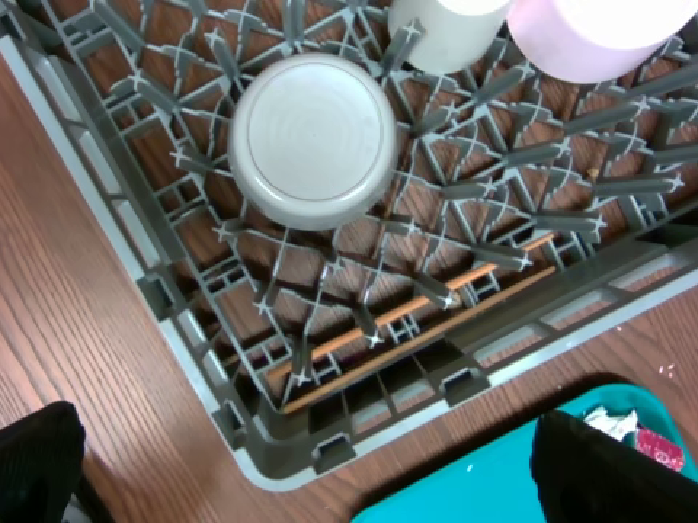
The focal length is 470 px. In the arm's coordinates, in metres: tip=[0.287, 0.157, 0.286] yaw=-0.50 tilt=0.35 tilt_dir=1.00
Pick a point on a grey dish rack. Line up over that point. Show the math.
Grey dish rack: at (691, 234)
Spot straight below the gripper: (298, 268)
Gap right in the picture: about 0.274 m
Gap up in the picture: about 0.032 m
Picture right, in the arm's axes = (cos(yaw), sin(yaw)) = (cos(-0.50), sin(-0.50)) = (0.878, -0.479)
Picture up, in the arm's axes = (-sin(yaw), cos(yaw)) = (0.479, 0.878)
Move = gap right * picture right + gap up * picture up = 0.274 * (0.878, -0.479) + 0.032 * (0.479, 0.878) = (0.256, -0.103) m
Target = tip + move = (0.287, 0.157) + (0.256, -0.103) = (0.543, 0.054) m
Length of the move = sqrt(0.256^2 + (-0.103)^2) = 0.276 m
Lined up before the move (within 0.02 m)? 0.276 >= 0.02, so no
